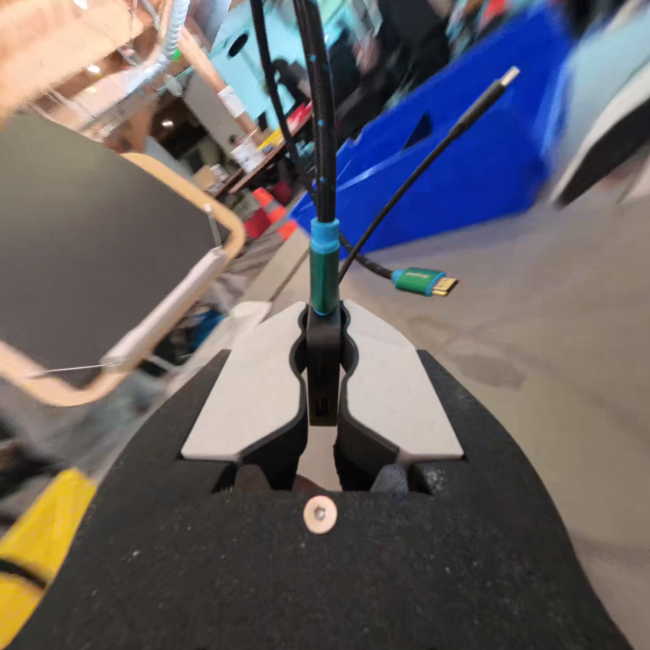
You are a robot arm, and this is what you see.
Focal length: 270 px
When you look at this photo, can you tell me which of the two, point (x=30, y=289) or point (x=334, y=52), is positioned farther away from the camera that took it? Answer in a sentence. Of point (x=30, y=289) and point (x=334, y=52), the more remote from the camera is point (x=334, y=52).
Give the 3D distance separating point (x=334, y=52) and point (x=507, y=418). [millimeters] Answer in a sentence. The direct distance between point (x=334, y=52) and point (x=507, y=418) works out to 3099 millimeters.
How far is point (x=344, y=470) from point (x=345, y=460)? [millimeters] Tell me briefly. Point (x=344, y=470) and point (x=345, y=460) sit about 7 millimeters from each other.
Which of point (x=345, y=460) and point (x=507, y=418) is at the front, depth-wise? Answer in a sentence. In this photo, of point (x=345, y=460) and point (x=507, y=418), the one closer to the camera is point (x=507, y=418).
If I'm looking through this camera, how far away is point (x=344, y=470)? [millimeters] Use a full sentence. The distance between the camera and point (x=344, y=470) comes out to 203 millimeters.
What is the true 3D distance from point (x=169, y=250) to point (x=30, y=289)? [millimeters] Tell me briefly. Going straight from point (x=169, y=250) to point (x=30, y=289) covers 167 millimeters.
